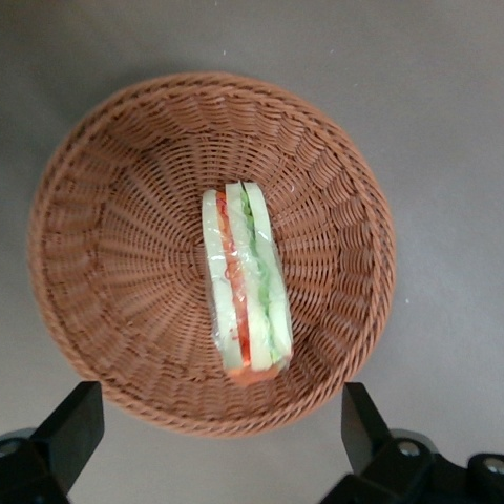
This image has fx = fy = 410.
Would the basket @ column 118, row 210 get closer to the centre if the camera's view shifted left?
yes

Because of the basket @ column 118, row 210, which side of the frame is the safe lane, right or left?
right

